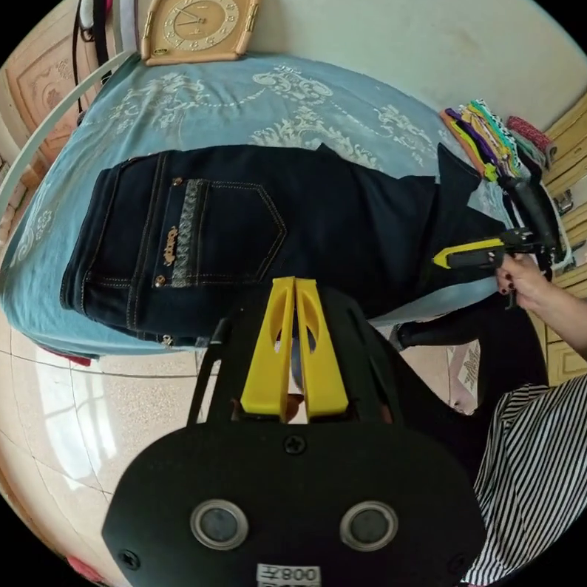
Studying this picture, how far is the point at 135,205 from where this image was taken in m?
0.26

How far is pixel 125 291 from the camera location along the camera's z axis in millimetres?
244

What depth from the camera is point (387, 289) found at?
1.237 feet

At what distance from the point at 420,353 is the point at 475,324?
2.128 ft

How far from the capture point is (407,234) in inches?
15.33

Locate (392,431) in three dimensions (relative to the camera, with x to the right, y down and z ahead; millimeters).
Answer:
(29, 41, 49)

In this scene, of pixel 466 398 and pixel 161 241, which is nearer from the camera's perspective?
pixel 161 241

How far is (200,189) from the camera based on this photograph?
29.7 cm

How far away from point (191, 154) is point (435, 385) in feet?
6.03

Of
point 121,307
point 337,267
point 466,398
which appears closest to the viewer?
point 121,307

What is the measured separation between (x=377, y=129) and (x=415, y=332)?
0.96 m

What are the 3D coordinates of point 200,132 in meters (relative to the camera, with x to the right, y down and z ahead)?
(-0.237, -0.406, 0.399)

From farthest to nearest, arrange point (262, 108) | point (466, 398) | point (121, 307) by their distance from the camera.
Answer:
1. point (466, 398)
2. point (262, 108)
3. point (121, 307)

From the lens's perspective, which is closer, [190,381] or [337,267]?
[337,267]

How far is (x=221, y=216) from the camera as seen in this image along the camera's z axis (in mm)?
297

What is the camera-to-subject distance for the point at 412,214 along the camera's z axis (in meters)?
0.40

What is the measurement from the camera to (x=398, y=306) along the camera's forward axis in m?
0.39

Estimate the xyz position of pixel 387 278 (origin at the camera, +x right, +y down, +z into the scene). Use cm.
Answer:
(18.3, -2.9, 37.7)

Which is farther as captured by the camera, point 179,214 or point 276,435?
point 179,214

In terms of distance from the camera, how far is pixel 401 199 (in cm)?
41.7

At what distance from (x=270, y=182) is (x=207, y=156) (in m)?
0.13

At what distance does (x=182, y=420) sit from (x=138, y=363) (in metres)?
0.35

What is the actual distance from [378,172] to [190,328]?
1.807ft
